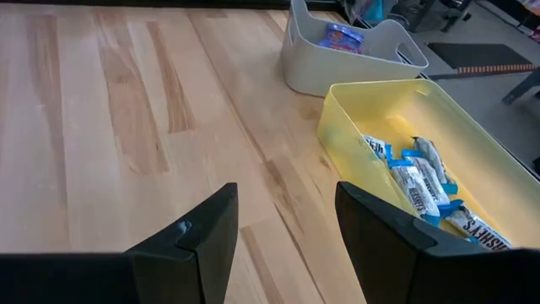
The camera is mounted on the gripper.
**Estimate the distance from the camera to the translucent yellow rectangular bin at pixel (x=337, y=110). Round it. Write numbers in words.**
twelve inches

**left or right for the translucent yellow rectangular bin at pixel (x=337, y=110)**
right

